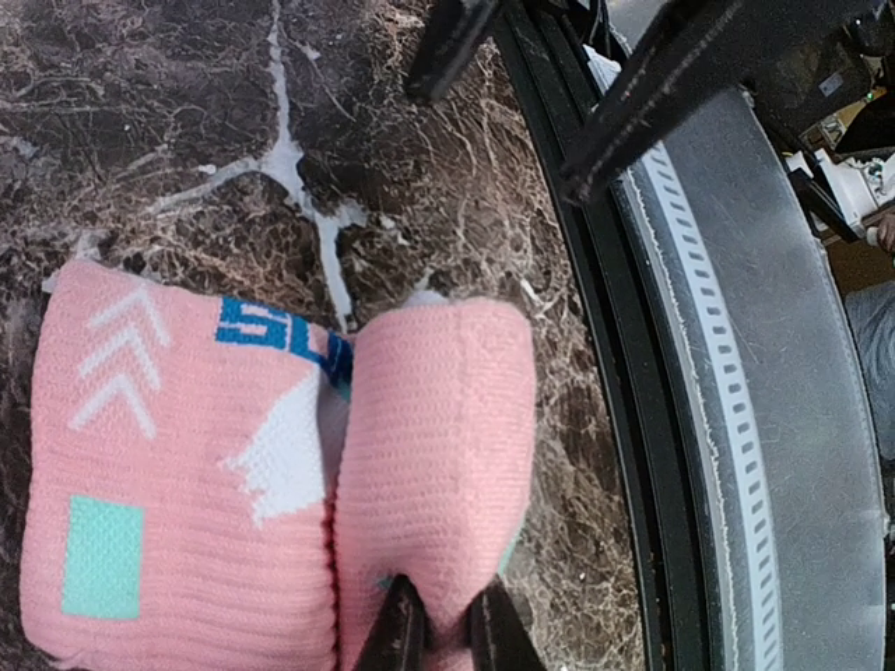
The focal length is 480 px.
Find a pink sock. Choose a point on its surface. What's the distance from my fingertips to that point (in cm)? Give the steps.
Where the fingertips would meet: pixel (446, 587), depth: about 9.0 cm
Pink sock: pixel (439, 443), depth: about 8.4 cm
Forward = object depth - fingertip depth = 8.4 - 9.0 = -0.6 cm
Right of the fingertips: about -0.1 cm
Down from the fingertips: about -3.3 cm
Total distance = sqrt(forward^2 + right^2 + down^2) = sqrt((-0.6)^2 + (-0.1)^2 + (-3.3)^2) = 3.4 cm
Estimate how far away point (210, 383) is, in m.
0.083
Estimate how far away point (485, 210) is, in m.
0.171
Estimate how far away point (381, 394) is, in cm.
8.9
